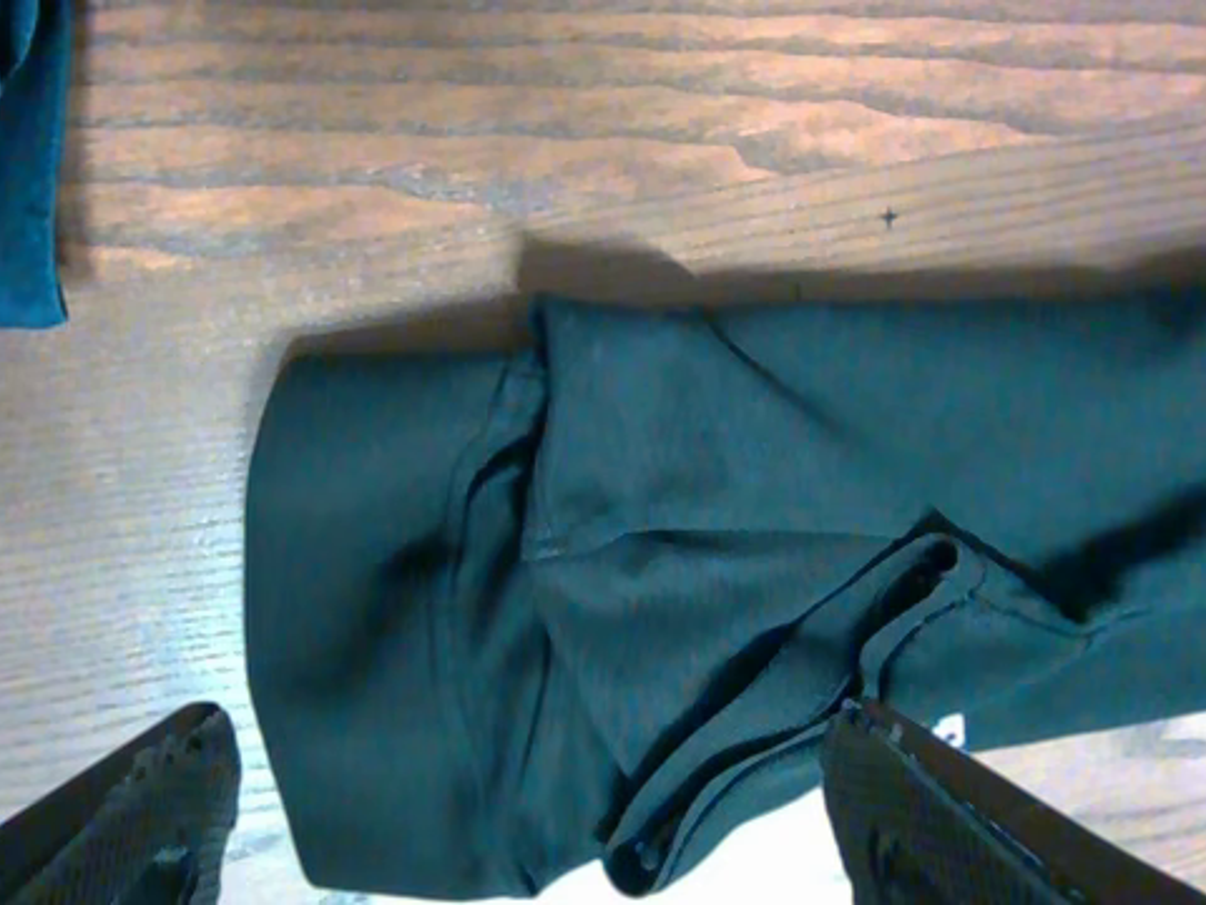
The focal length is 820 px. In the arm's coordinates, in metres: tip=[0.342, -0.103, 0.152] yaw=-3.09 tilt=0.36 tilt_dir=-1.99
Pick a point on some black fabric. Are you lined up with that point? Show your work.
Black fabric: at (636, 536)
Where the gripper would land: (444, 497)
Error right in the picture ≈ 0.057 m
Error up in the picture ≈ -0.012 m
Picture right, in the arm's axes = (cos(yaw), sin(yaw)) = (cos(-3.09), sin(-3.09)) = (-0.999, -0.052)
Picture up, in the arm's axes = (-sin(yaw), cos(yaw)) = (0.052, -0.999)
Move = error right × picture right + error up × picture up = 0.057 × (-0.999, -0.052) + (-0.012) × (0.052, -0.999) = (-0.058, 0.009) m
Goal = tip + move = (0.342, -0.103) + (-0.058, 0.009) = (0.284, -0.094) m
Distance to move = √((-0.058)² + 0.009²) = 0.059 m
Lined up (within 0.02 m)? 0.059 ≥ 0.02, so no
